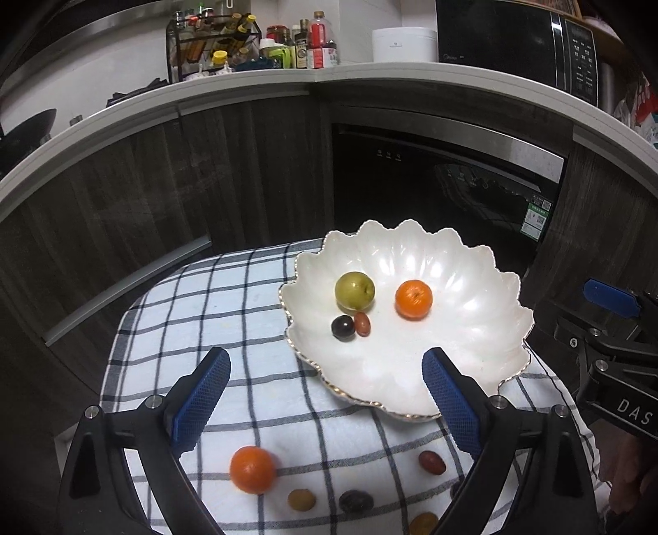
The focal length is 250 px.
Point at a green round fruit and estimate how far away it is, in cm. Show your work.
Location: (355, 288)
Edges: (334, 290), (374, 290)
Apparent size = 374 - 334 = 40 px
Actual size ≈ 4.8 cm
Distance from the camera = focal length · actual size / apparent size = 250 · 4.8 / 40 = 30.0 cm
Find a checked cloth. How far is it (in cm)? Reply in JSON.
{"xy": [330, 446], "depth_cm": 19.9}
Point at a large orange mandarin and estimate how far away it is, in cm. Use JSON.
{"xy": [252, 471], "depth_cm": 15.1}
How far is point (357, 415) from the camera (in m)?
0.22
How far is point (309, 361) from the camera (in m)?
0.21
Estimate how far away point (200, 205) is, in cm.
54.4
